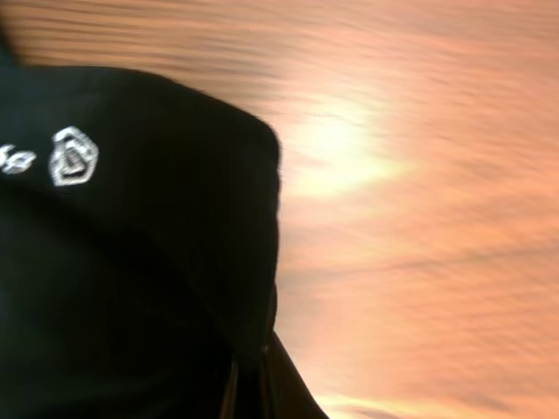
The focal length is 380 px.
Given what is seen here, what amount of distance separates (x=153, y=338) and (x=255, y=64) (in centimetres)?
13.7

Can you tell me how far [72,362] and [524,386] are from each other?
0.228 meters

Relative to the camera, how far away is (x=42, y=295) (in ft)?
0.556

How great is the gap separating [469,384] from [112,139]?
21.6 cm

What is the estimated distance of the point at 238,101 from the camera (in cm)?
17.1

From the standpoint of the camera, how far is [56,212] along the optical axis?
0.556 ft

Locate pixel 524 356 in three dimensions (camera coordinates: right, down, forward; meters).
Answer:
(0.125, 0.076, 0.202)

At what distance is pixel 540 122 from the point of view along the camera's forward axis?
0.619ft

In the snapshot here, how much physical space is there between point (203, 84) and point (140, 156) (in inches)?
1.74

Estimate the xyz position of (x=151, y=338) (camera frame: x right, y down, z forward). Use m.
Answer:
(-0.061, 0.062, 0.176)

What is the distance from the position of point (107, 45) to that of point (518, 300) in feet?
0.762

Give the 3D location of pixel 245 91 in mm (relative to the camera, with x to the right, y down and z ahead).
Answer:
(-16, -54, 171)

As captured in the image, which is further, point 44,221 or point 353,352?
point 353,352

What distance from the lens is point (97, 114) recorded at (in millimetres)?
168

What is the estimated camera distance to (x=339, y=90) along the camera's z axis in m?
0.176

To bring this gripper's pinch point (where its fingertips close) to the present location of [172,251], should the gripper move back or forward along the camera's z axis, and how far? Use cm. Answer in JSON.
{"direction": "forward", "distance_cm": 8.3}

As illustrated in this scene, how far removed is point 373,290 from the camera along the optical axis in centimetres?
18.9

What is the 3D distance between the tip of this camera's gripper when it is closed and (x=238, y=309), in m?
0.086

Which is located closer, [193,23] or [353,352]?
[193,23]

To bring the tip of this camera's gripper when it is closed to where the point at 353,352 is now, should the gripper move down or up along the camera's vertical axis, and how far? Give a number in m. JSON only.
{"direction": "down", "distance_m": 0.037}

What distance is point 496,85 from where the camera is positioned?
18.4 centimetres

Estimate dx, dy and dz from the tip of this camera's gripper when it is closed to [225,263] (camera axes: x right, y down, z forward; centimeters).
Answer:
(-1.8, -0.8, 8.6)

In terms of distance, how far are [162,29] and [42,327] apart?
0.149m

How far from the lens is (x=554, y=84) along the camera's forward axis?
0.187 metres
